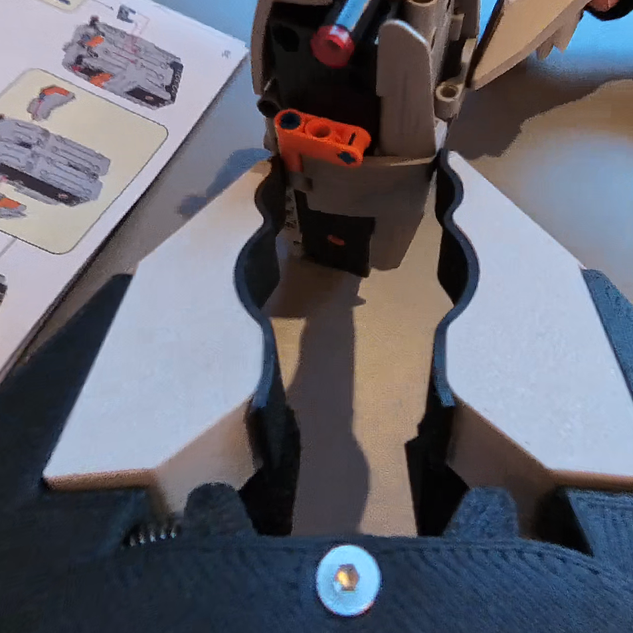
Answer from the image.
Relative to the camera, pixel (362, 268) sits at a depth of 0.180 m.
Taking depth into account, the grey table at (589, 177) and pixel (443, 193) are 0.163 m apart.
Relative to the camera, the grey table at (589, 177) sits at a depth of 0.239 m.
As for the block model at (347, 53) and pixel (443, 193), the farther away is pixel (443, 193).
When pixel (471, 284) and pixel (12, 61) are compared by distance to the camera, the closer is pixel (471, 284).
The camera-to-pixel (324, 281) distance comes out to 0.200 m.
